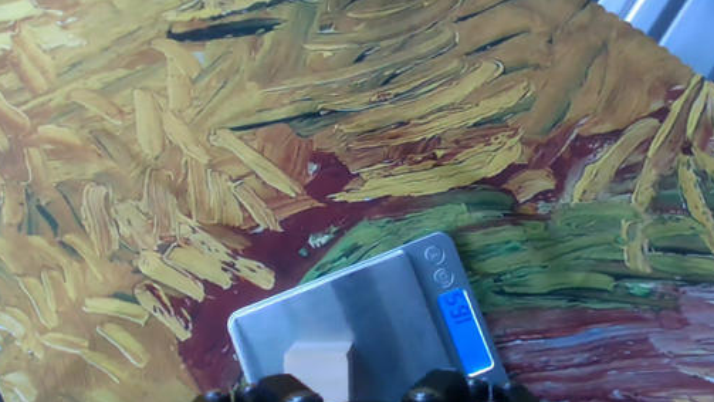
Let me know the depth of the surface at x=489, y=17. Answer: 0.348 m
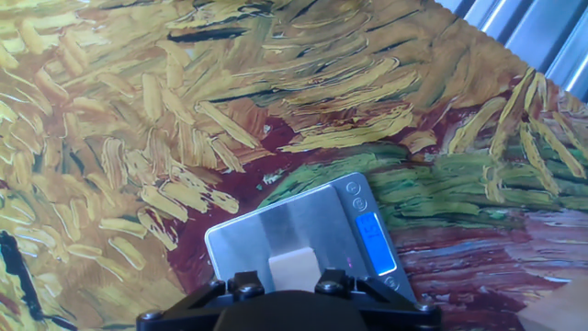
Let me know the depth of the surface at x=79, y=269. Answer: 0.308 m
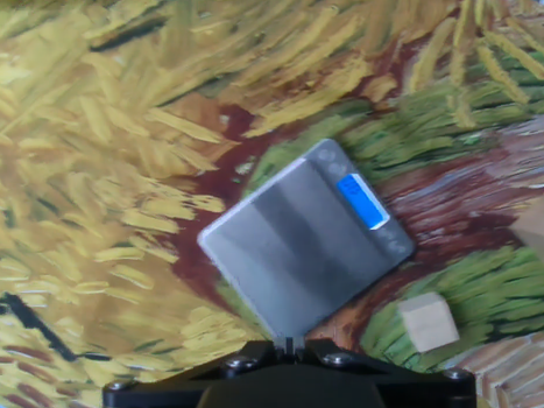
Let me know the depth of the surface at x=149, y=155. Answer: 0.399 m
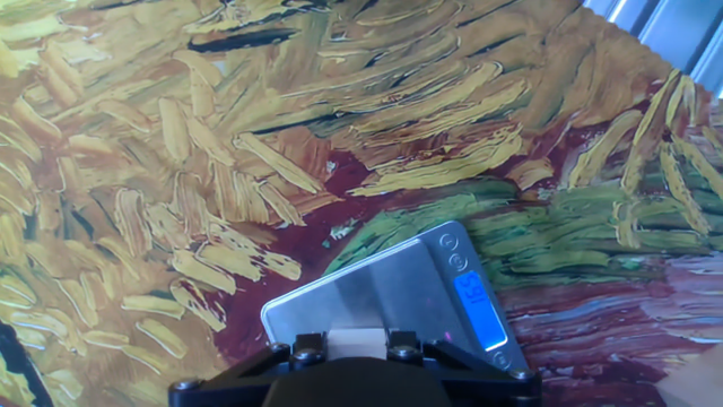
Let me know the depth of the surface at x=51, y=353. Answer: 0.295 m
